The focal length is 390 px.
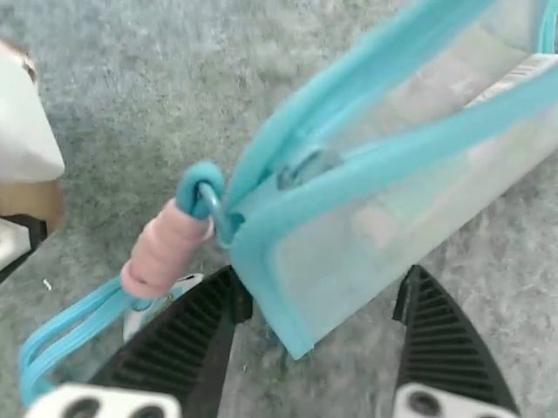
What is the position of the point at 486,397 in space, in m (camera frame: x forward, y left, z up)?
(0.079, -0.040, -0.038)

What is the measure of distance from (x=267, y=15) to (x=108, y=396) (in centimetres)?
17.6

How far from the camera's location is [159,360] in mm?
85

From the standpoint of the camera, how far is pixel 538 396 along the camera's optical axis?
0.213 meters

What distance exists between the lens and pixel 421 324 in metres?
0.102

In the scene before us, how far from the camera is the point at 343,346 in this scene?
0.615 feet

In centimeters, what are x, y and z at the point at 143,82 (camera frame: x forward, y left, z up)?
(17.4, 6.4, 5.6)

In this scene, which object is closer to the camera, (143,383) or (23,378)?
(143,383)

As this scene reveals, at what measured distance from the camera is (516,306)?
21.3 cm

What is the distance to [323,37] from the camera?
0.645 feet

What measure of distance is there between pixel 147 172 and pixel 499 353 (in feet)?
0.653

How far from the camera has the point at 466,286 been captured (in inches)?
8.14

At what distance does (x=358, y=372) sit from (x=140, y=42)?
182mm

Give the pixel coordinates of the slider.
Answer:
[301, 166]

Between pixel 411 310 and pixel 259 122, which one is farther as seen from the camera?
pixel 259 122

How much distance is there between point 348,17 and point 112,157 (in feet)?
0.438

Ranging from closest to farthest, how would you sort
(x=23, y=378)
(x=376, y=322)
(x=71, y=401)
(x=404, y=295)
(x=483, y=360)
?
(x=71, y=401) → (x=483, y=360) → (x=404, y=295) → (x=23, y=378) → (x=376, y=322)

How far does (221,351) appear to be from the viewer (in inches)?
4.02
